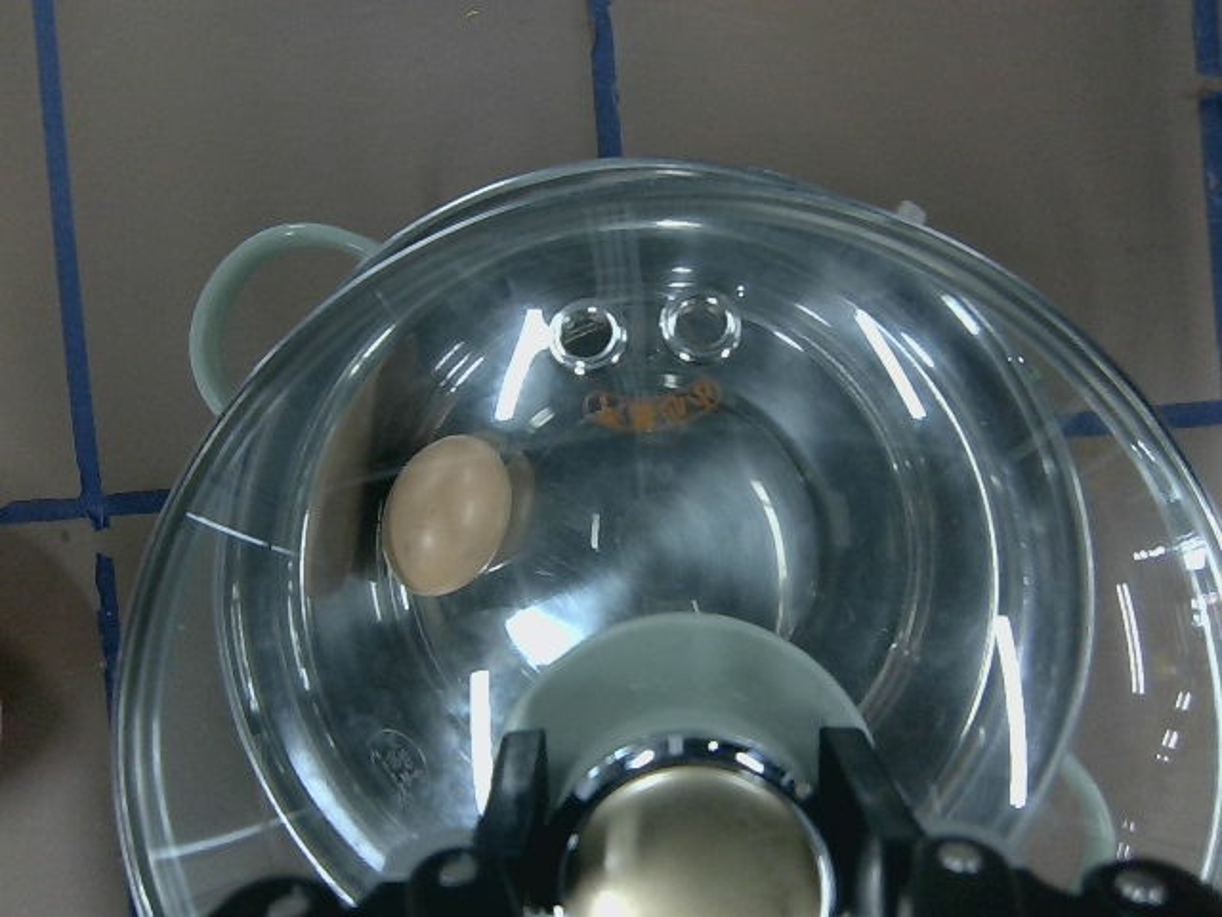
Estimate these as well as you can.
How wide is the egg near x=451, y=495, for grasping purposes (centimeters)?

3.6 centimeters

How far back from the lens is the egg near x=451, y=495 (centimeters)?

25.8 centimeters

